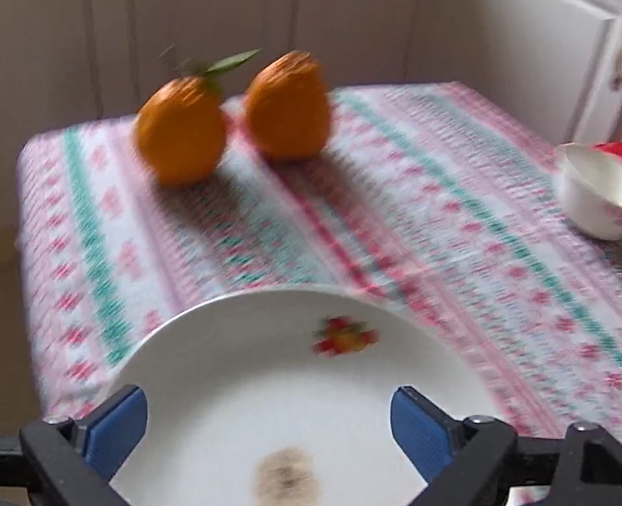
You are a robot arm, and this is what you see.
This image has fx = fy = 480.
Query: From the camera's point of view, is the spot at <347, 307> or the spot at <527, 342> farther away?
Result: Between the spot at <347, 307> and the spot at <527, 342>, the one that lies farther from the camera is the spot at <527, 342>.
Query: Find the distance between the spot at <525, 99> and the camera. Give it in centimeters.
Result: Seen from the camera, the spot at <525, 99> lies at a depth of 98.7 centimeters.
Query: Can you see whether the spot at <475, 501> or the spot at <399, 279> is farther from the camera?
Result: In this photo, of the spot at <475, 501> and the spot at <399, 279>, the more distant one is the spot at <399, 279>.
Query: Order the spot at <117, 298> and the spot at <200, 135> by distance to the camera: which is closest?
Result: Of the spot at <117, 298> and the spot at <200, 135>, the one in front from the camera's view is the spot at <117, 298>.
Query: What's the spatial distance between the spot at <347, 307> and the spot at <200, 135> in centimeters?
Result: The direct distance between the spot at <347, 307> and the spot at <200, 135> works out to 18.5 centimeters.
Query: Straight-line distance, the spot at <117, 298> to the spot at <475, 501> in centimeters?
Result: The 3D distance between the spot at <117, 298> and the spot at <475, 501> comes to 26.0 centimeters.
